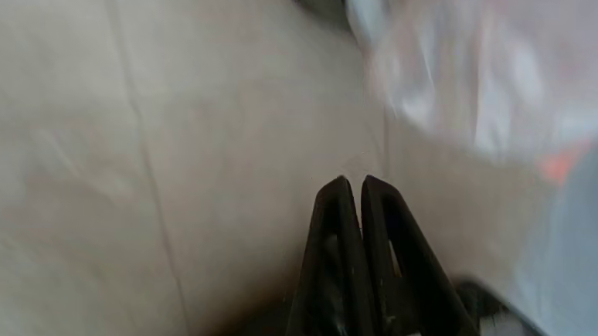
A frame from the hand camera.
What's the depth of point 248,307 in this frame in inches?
The depth is 27.7 in.

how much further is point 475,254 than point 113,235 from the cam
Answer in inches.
Roughly 7.3 in farther from the camera.

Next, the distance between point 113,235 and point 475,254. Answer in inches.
It's about 21.6 in.

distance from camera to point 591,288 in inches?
Around 36.0 in.

